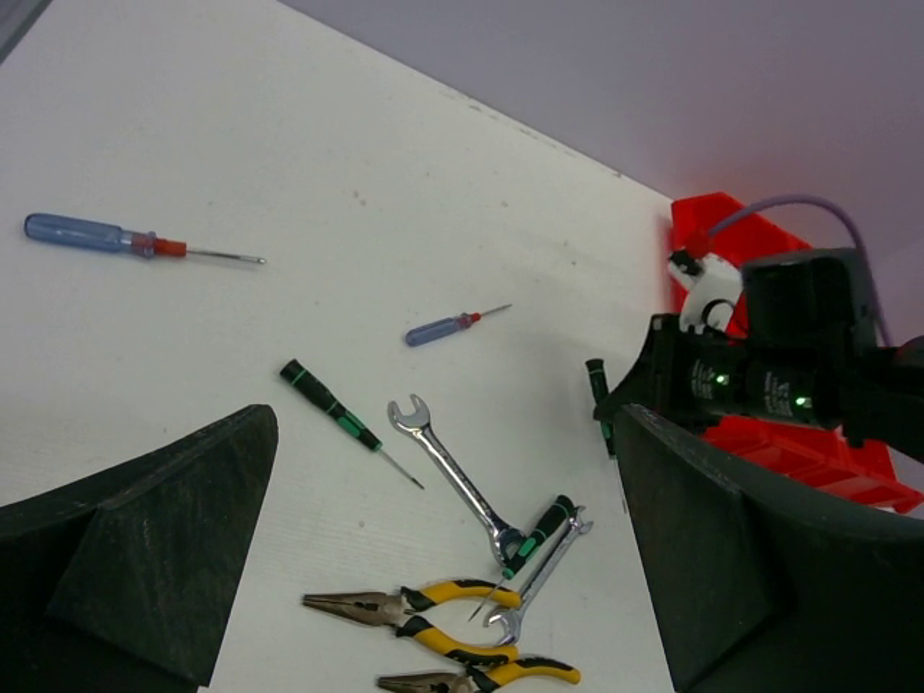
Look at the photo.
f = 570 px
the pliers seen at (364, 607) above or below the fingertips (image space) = below
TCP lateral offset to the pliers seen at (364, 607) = left by 6 cm
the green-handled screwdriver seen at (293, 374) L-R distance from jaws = left by 13 cm
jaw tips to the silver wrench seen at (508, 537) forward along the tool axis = 10 cm
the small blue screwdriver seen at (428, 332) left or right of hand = left
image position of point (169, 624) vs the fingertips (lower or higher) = lower
